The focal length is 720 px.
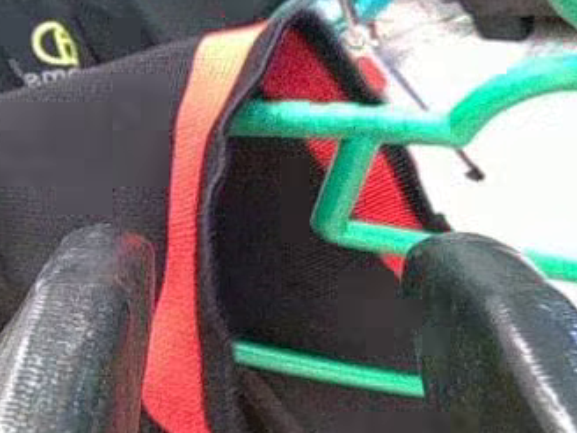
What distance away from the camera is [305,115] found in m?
0.13

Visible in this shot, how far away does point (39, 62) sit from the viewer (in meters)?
0.93

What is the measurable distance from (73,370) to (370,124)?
0.08 m

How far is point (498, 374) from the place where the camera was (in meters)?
0.07

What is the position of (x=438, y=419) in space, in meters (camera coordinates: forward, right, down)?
(0.091, 0.019, 0.025)

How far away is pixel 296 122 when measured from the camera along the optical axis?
131 mm

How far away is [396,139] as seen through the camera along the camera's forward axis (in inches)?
5.14

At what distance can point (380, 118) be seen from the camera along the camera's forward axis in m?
0.13

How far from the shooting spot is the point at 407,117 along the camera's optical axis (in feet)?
0.42

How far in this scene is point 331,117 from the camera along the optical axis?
0.13 meters

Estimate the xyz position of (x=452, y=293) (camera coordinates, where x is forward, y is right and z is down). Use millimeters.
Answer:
(85, 19, 9)

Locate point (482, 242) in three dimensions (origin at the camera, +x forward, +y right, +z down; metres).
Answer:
(0.093, 0.025, 0.003)

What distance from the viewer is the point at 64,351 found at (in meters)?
0.06
